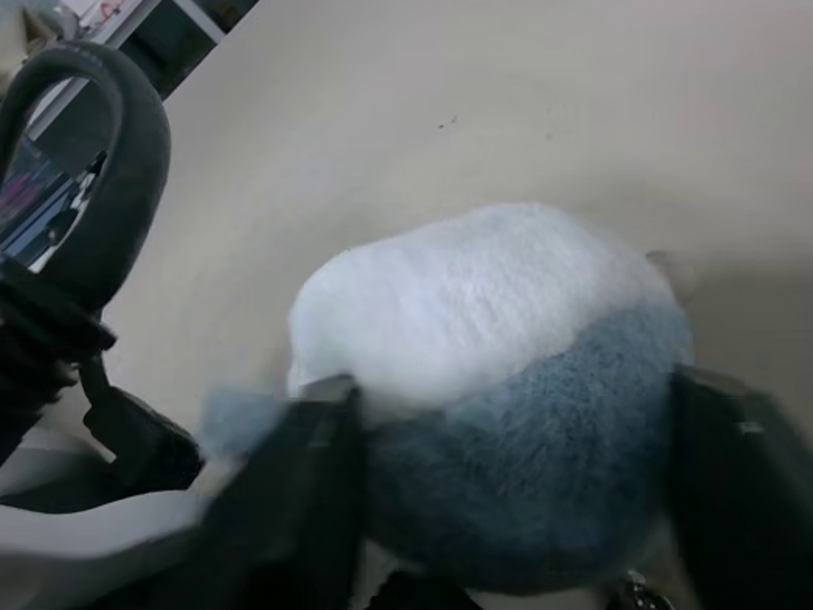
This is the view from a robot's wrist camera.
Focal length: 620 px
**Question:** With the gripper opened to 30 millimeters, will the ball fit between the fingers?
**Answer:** No

